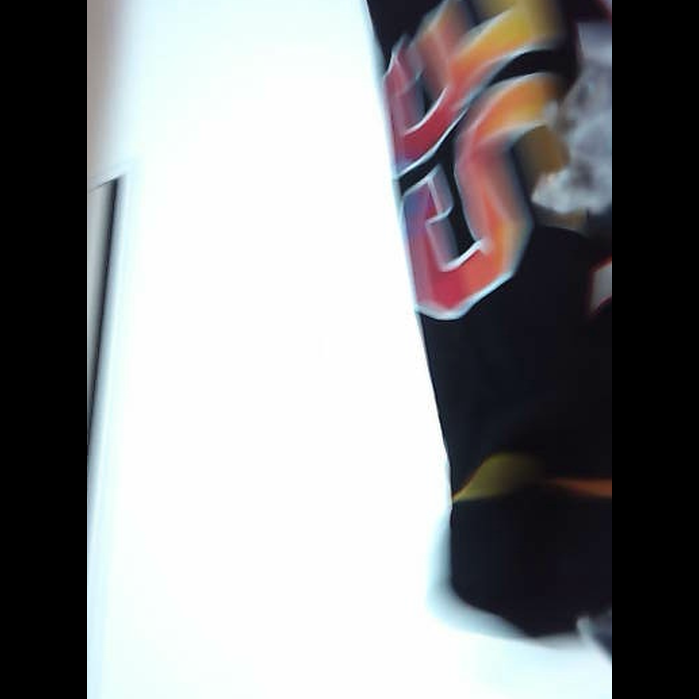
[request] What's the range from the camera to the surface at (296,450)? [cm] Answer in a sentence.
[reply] The distance from the camera to the surface at (296,450) is 30.3 centimetres.
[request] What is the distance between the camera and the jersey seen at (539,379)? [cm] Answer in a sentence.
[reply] The distance between the lens and the jersey seen at (539,379) is 23.6 centimetres.
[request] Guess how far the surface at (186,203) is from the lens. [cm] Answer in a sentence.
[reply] The z-distance from the camera to the surface at (186,203) is 41.1 centimetres.
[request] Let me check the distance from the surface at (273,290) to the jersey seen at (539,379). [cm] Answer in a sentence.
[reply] From the surface at (273,290) to the jersey seen at (539,379) it is 16.8 centimetres.
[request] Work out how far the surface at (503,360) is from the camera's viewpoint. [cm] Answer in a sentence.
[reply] In this image, the depth of the surface at (503,360) is roughly 24.7 centimetres.
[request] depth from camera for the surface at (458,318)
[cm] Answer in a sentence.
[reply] From the look of it, the surface at (458,318) is 26.7 centimetres from the camera.
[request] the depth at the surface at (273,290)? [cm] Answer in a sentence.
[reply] From the viewpoint of this photo, the surface at (273,290) is 34.8 centimetres away.
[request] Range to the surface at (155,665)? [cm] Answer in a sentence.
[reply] In camera coordinates, the surface at (155,665) has a depth of 29.9 centimetres.
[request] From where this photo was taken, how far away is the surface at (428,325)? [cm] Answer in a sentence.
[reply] The surface at (428,325) has a depth from the camera of 28.3 centimetres.
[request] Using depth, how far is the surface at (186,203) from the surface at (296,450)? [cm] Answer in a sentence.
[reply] In the real scene, the surface at (186,203) and the surface at (296,450) are separated by 19.9 centimetres, point to point.
